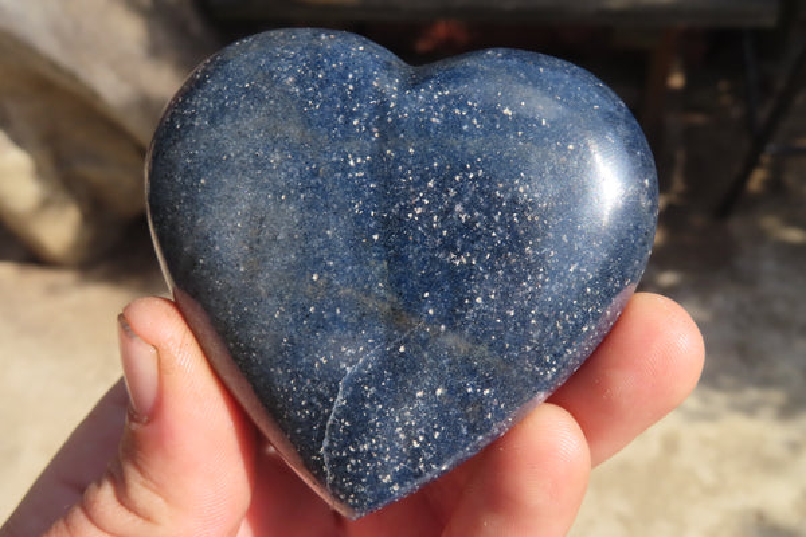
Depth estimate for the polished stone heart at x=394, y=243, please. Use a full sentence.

Measured from the camera, the polished stone heart at x=394, y=243 is 17.6 cm away.

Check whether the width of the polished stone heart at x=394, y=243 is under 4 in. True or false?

True

